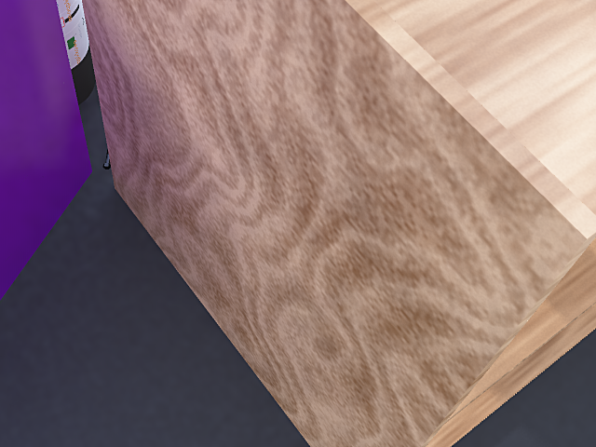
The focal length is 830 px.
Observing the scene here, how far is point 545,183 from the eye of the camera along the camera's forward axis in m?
0.21

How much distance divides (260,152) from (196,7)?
6.2cm

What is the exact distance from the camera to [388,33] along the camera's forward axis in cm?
22.9

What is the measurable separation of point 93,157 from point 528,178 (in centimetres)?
43.7

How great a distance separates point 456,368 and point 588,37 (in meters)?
0.12

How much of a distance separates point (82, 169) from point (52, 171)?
4.3 cm

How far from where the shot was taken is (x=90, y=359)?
51.7 cm

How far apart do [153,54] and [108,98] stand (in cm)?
10.7

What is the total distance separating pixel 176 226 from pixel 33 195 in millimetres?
94

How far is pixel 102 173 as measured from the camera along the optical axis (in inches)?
23.11

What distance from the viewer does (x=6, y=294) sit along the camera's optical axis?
53.4 centimetres

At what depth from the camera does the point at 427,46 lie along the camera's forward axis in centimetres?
22.8

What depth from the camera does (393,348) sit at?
32.8 centimetres

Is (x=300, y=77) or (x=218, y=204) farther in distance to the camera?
(x=218, y=204)

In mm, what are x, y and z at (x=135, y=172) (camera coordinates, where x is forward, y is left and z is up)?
(515, 101, 31)

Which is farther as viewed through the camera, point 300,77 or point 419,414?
point 419,414

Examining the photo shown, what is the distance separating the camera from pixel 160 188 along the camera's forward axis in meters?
0.49

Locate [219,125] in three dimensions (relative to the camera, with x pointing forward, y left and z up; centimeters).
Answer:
(36.0, 3.4, 4.3)

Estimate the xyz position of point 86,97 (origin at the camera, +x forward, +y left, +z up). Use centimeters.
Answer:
(61.7, 15.7, 9.4)

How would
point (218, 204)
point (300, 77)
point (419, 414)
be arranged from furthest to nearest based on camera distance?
1. point (218, 204)
2. point (419, 414)
3. point (300, 77)

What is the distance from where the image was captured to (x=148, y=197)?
0.52 m

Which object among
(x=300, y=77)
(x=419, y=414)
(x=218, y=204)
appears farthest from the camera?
(x=218, y=204)
